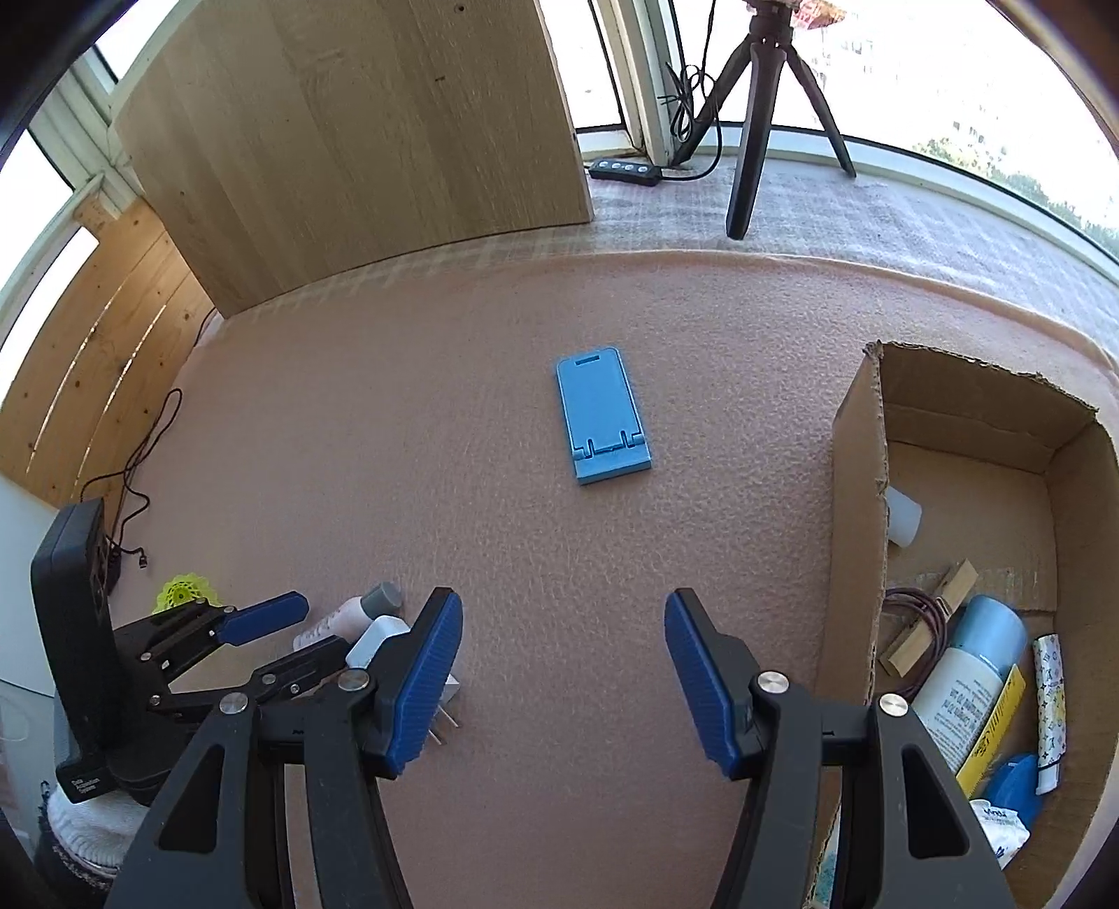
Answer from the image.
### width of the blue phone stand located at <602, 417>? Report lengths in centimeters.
Just about 3.7 centimeters.

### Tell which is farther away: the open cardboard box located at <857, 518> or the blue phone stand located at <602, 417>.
It's the blue phone stand.

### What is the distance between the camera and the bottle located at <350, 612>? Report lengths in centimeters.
It's about 19.3 centimeters away.

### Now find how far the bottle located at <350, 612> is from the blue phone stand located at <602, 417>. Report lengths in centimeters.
Somewhere around 16.1 centimeters.

